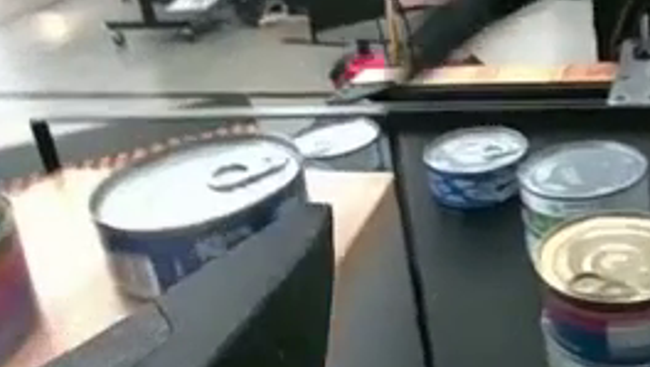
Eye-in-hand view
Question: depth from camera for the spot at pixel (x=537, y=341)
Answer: 47.3 centimeters, roughly.

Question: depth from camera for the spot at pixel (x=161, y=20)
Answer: 459.7 centimeters, roughly.

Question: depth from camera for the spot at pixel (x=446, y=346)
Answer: 48.8 centimeters, roughly.

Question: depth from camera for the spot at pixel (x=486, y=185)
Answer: 61.7 centimeters, roughly.

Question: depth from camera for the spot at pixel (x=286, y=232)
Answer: 9.7 centimeters, roughly.

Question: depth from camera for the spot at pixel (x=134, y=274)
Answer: 30.7 centimeters, roughly.

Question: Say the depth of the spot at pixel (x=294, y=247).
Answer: 9.1 centimeters from the camera.

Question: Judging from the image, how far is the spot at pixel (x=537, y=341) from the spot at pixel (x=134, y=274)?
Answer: approx 26.4 centimeters

